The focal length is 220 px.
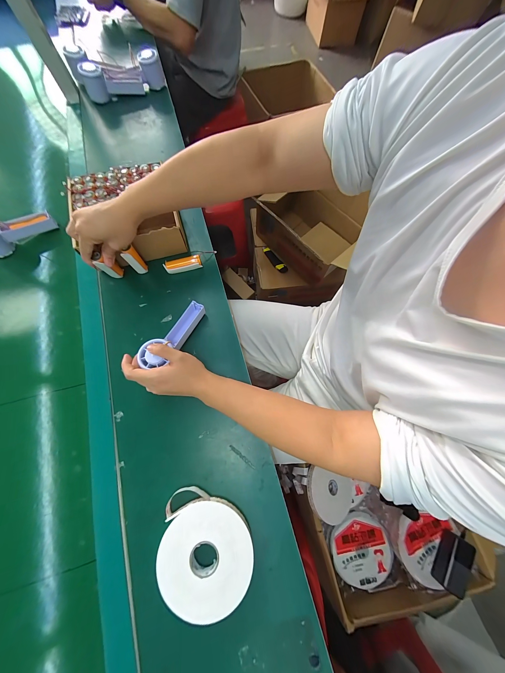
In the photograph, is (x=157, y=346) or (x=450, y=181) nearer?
(x=450, y=181)

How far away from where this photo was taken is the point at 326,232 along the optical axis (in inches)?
37.57

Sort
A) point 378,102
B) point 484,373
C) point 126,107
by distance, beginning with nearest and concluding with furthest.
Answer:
point 484,373 → point 378,102 → point 126,107

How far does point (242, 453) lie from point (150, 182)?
1.458 ft

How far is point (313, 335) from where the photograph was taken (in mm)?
540

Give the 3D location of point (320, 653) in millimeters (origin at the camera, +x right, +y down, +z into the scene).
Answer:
(98, 458, 317)

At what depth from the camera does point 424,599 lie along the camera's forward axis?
620 millimetres

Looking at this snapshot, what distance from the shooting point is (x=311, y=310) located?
60.8 centimetres

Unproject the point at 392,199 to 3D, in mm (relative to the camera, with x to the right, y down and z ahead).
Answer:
(153, -149, 238)

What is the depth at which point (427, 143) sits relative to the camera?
20.1cm

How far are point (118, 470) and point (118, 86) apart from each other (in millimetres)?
976

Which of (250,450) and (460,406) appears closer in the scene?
(460,406)

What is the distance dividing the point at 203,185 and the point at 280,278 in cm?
61.9

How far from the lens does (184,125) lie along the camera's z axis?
42.39 inches

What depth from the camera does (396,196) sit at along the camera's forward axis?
234 mm

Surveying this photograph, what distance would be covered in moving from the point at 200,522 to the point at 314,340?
0.40 meters

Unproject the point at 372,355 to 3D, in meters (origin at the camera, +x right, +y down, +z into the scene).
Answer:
(0.156, 0.024, 0.285)

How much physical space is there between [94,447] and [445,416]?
0.49 meters

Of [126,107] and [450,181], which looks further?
[126,107]

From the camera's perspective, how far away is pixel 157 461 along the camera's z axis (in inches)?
14.35

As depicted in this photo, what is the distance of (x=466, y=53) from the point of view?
7.06 inches

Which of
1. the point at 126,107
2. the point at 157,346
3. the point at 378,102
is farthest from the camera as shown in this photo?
the point at 126,107

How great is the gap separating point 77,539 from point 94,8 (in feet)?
5.03
